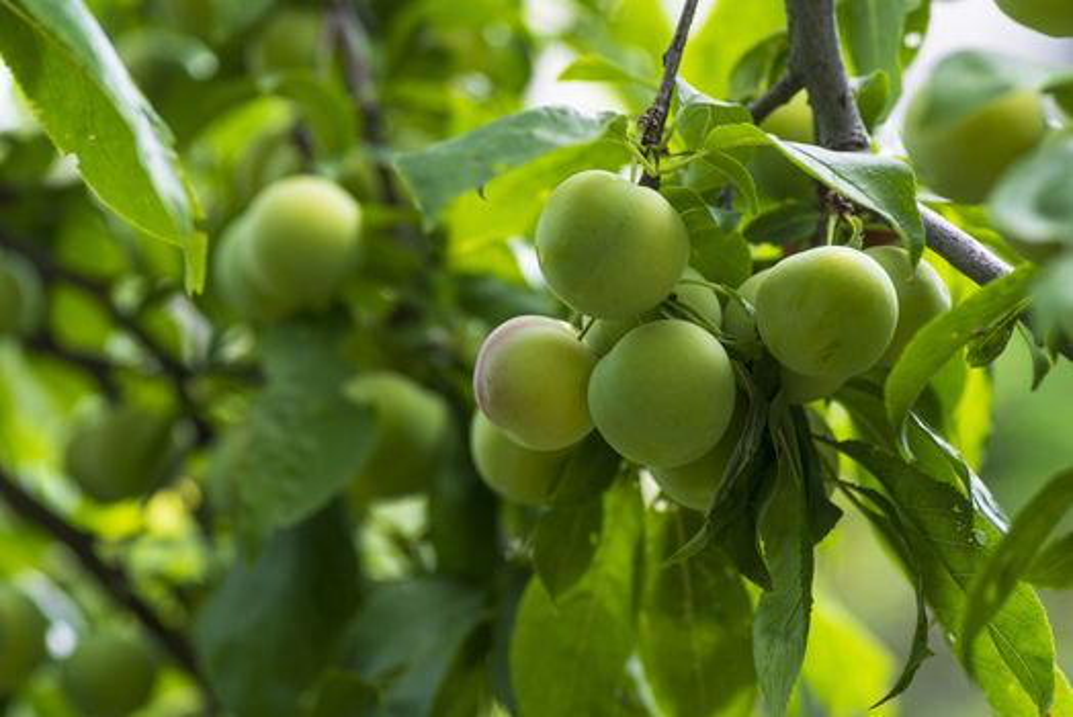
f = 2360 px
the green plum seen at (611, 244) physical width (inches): 1.5
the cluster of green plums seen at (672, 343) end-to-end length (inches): 4.7
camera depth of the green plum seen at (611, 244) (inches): 22.7
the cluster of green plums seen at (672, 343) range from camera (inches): 23.2
